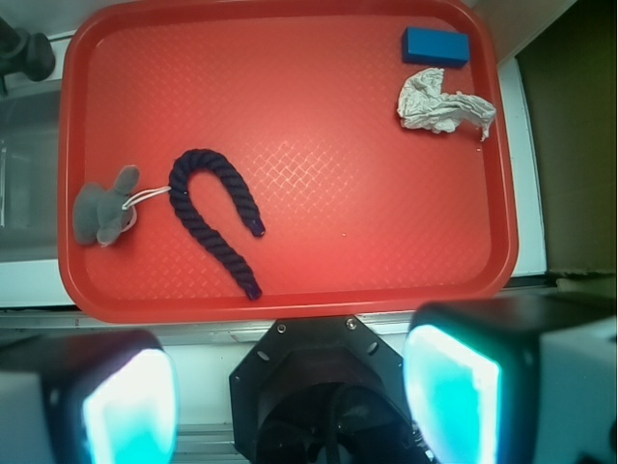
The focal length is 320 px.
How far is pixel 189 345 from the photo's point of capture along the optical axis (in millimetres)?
287

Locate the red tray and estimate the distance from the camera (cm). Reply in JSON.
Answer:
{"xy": [289, 59], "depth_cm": 30.2}

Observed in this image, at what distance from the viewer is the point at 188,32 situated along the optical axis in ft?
0.991

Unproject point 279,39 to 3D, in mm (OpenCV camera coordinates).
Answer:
(-14, -193, 303)

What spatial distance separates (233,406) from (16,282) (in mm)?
243

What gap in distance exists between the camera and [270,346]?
270mm

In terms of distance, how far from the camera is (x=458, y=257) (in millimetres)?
294

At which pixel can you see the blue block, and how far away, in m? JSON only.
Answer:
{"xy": [436, 45], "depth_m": 0.294}

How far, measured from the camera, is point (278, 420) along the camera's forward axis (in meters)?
0.203

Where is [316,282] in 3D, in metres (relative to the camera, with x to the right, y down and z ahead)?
(0.021, 0.042, 0.290)

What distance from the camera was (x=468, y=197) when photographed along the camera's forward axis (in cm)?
29.8

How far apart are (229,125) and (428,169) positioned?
19.2cm

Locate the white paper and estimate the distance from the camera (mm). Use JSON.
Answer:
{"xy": [440, 105], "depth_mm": 276}

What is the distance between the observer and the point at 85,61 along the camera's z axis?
297mm

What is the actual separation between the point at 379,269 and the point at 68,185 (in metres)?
0.296

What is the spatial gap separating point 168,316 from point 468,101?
320mm

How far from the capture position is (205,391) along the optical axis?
0.937 feet
